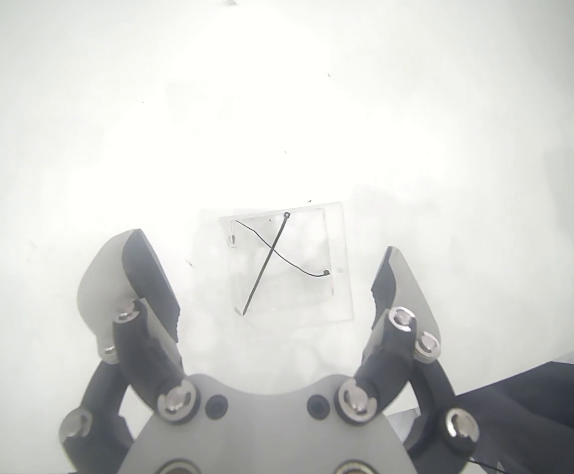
what is distance of the surface at x=495, y=242 to the camera
[cm] Answer in JSON.
Answer:
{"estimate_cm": 51.9}
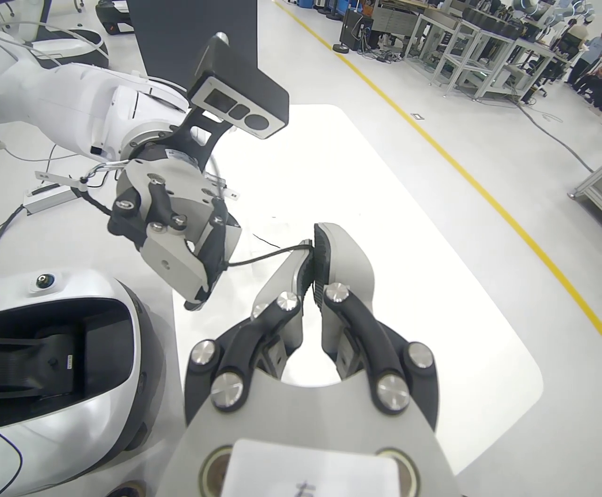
what is distance of the surface at x=290, y=22 to the camera
[cm] Answer in JSON.
Answer:
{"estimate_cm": 434.8}
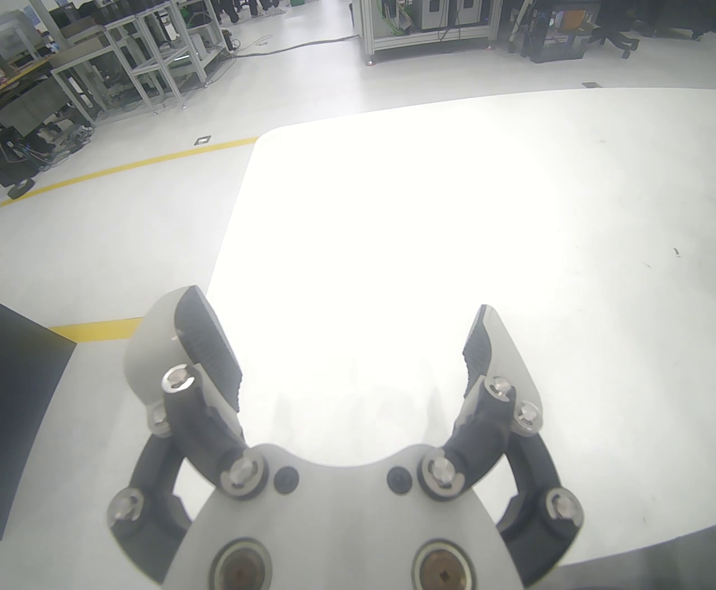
what is distance of the surface at x=236, y=60 to the camera
[cm] Answer in JSON.
Answer:
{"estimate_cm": 362.7}
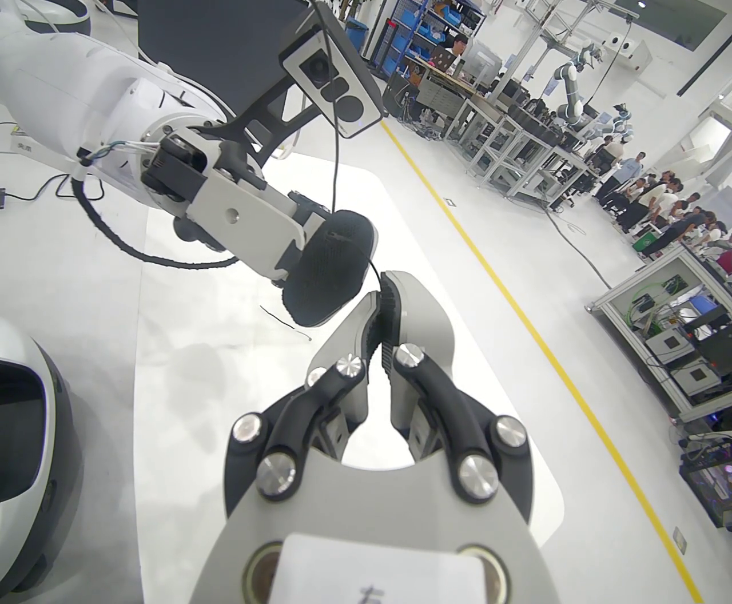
what is distance of the surface at x=538, y=122 to the camera
[cm] Answer in JSON.
Answer:
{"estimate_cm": 314.2}
